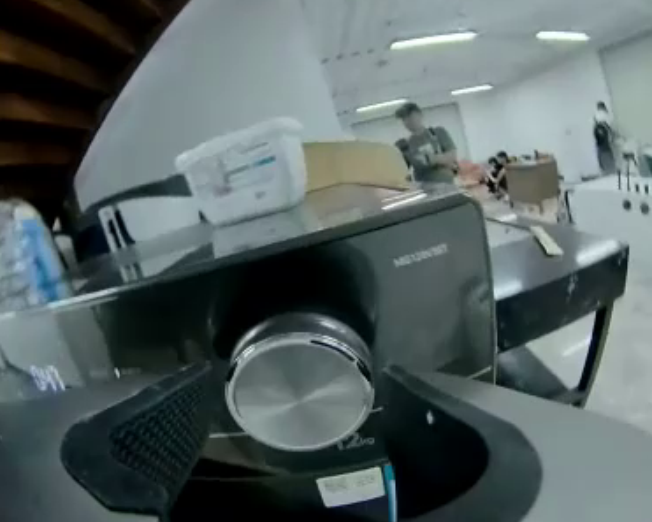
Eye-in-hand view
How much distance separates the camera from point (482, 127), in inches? Point (482, 127) sits about 184.5 inches away.
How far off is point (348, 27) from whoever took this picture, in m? About 2.517 meters.
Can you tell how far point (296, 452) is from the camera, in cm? Approximately 13.1 centimeters.
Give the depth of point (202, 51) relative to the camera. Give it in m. I'd estimate 1.173 meters.
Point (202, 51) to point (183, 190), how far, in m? It's about 0.913 meters.
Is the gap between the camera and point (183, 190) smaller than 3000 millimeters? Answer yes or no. Yes
